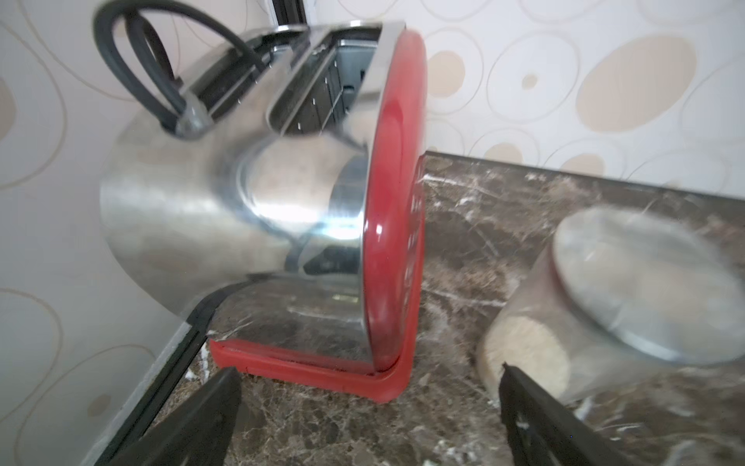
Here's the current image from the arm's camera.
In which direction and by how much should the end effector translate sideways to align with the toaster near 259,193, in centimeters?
4.7 cm left

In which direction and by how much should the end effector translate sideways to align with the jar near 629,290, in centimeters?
10.9 cm right

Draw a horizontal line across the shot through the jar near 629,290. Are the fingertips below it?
yes

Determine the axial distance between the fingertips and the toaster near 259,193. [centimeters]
4.5 cm

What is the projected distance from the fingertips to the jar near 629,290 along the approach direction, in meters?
0.024 m

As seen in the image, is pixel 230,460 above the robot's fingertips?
no

